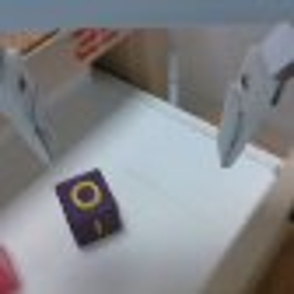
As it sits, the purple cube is 3.6 cm tall.
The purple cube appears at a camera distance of 25.2 cm.
